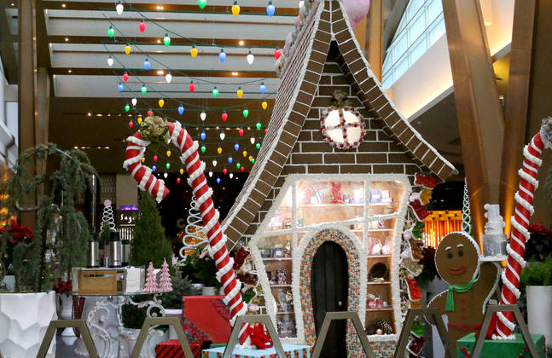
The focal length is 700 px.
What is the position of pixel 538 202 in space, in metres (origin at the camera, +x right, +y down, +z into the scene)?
(3.30, 0.30, 8.80)

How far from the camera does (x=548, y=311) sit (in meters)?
6.18

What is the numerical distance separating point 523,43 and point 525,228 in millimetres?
3866

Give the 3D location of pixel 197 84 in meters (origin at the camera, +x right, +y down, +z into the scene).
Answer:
(-2.41, -2.89, 21.41)

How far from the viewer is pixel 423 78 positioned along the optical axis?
58.0 feet

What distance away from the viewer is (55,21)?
61.4 feet

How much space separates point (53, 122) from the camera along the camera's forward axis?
939 inches

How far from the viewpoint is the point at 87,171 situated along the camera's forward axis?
609cm

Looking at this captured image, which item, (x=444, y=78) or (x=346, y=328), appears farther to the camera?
(x=444, y=78)

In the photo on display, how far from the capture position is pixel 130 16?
59.3 ft

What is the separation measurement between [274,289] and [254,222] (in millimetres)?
828

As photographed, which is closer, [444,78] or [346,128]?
[346,128]

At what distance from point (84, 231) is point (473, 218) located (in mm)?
6651

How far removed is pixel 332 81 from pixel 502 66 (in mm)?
7081

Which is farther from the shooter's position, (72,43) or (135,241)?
(72,43)

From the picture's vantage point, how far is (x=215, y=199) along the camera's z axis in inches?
1188

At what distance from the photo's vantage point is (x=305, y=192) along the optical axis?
7722 millimetres

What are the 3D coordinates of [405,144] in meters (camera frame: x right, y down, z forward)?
(1.40, -0.37, 7.57)

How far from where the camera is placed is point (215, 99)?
72.5 ft

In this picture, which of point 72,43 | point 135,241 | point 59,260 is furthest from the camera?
point 72,43

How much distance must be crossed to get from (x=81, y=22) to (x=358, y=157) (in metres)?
13.4

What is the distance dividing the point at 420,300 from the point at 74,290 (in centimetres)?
383

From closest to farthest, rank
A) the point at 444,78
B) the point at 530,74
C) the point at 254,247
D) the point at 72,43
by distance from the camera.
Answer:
the point at 254,247, the point at 530,74, the point at 444,78, the point at 72,43
